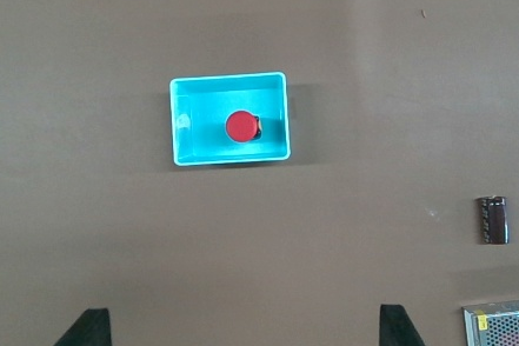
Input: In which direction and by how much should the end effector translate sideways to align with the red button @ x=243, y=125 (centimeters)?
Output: Left 3cm.
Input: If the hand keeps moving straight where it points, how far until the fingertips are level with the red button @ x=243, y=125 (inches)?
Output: 16in.
